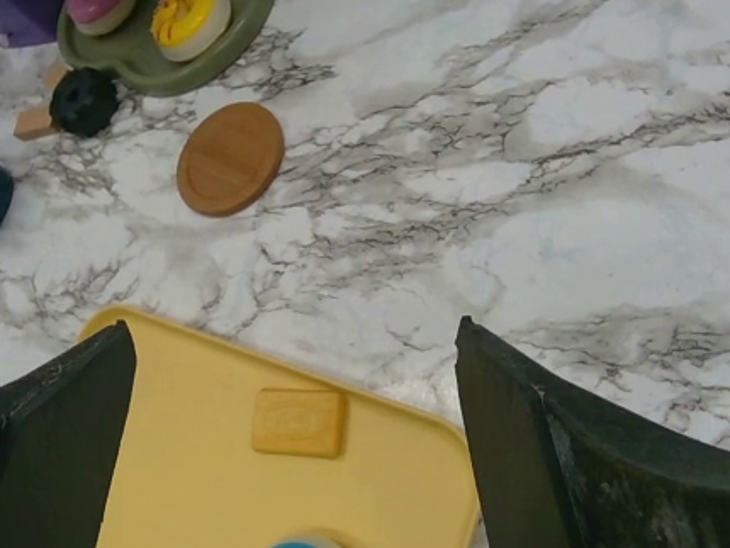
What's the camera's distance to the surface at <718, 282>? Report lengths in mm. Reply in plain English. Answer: From the viewpoint of this photo, the surface at <718, 282> is 324 mm away.
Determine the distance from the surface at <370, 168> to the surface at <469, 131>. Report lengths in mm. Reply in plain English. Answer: Measured point to point, the surface at <370, 168> and the surface at <469, 131> are 66 mm apart.
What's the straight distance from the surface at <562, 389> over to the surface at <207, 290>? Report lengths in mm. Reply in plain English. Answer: A string stretched from the surface at <562, 389> to the surface at <207, 290> would measure 372 mm.
